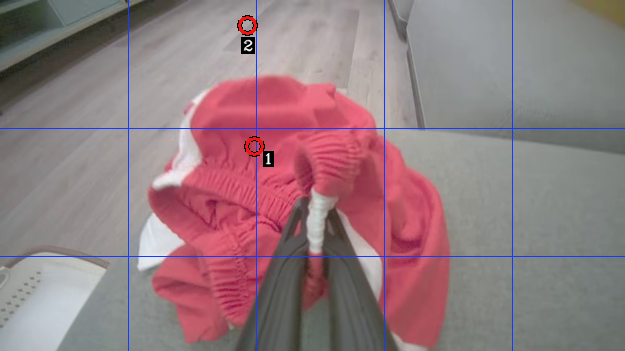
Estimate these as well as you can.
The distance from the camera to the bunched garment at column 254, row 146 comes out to 15.7 cm.
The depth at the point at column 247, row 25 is 158.7 cm.
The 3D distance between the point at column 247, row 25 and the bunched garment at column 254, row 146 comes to 183.2 cm.
